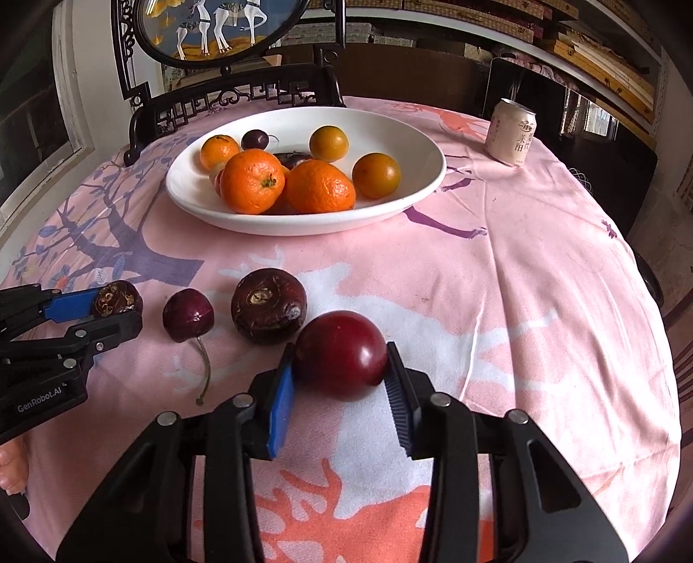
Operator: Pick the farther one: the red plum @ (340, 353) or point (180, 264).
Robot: point (180, 264)
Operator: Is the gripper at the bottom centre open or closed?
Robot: Closed on an object, jaws held apart by it
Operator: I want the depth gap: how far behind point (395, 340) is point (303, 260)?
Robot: 31 mm
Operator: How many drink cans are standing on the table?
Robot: There is one drink can on the table.
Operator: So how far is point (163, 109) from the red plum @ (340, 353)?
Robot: 513 mm
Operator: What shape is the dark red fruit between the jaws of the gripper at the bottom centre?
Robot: Round, like a ball
